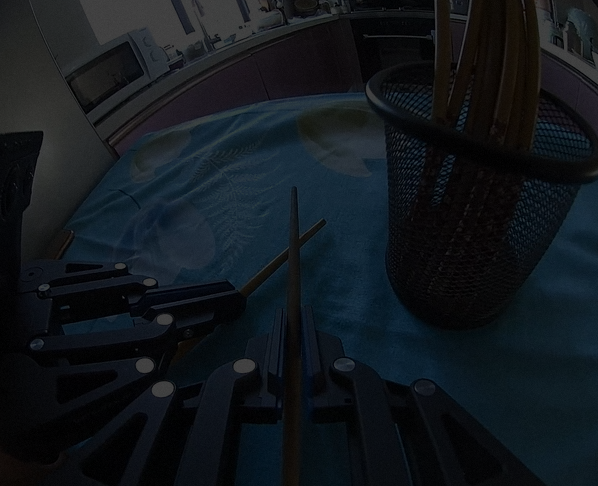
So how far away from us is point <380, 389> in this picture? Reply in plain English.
Point <380, 389> sits about 6.6 centimeters away.
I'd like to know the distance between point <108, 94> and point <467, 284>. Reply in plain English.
I get 99.3 centimeters.
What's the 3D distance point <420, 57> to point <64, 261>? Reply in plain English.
They're about 243.0 centimeters apart.
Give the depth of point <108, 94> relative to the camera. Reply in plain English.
About 58.5 centimeters from the camera.
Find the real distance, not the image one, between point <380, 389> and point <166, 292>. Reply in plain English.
Close to 10.8 centimeters.
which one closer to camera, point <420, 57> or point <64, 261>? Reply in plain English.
Point <64, 261> sits closer.
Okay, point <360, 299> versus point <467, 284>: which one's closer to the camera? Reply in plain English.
Point <467, 284>.
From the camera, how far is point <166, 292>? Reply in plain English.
Roughly 12.0 centimeters from the viewpoint.
